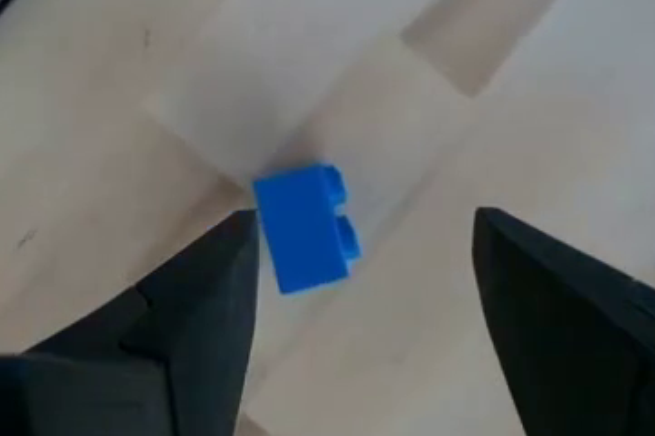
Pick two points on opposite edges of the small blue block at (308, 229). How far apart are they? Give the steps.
True size ≈ 3.2 cm
Opposite edges: (293, 169), (322, 284)
Apparent size = √((322 − 293)² + (284 − 169)²) = 119 px
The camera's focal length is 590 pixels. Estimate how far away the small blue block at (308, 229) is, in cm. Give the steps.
Distance = focal length × true size ÷ apparent size = 590 × 3.2 ÷ 119 = 15.9 cm
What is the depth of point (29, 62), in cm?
18.4
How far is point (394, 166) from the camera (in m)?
0.192
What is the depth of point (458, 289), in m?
0.194
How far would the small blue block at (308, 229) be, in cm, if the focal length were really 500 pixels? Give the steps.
Distance = focal length × true size ÷ apparent size = 500 × 3.2 ÷ 119 = 13.4 cm
